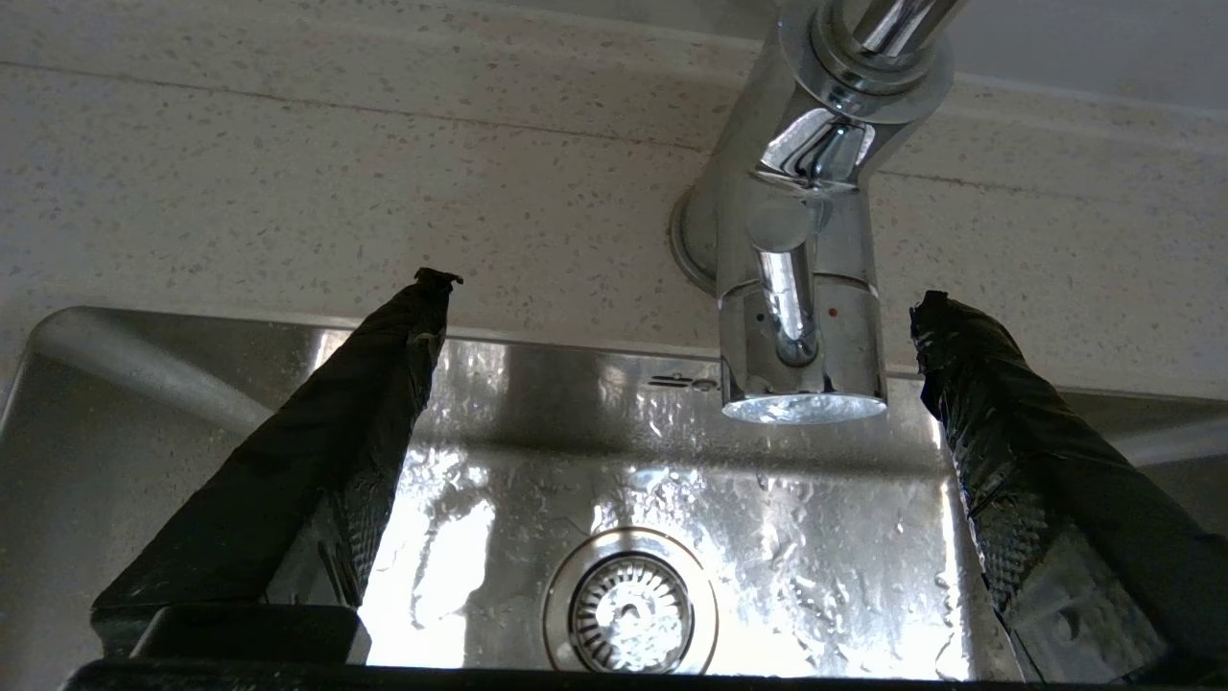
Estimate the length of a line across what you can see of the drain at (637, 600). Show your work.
Actual size: about 11.0 cm
Endpoints: (546, 598), (715, 602)
Size in the image = sqrt((715 - 546)^2 + (602 - 598)^2) = 169 px
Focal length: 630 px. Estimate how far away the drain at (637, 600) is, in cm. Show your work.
Depth = focal length * actual size / size in the image = 630 * 11.0 / 169 = 41.0 cm
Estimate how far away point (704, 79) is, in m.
0.25
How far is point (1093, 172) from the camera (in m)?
0.28
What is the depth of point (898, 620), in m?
0.42
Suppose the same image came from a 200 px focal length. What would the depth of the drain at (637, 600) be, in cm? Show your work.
Depth = focal length * actual size / size in the image = 200 * 11.0 / 169 = 13.0 cm
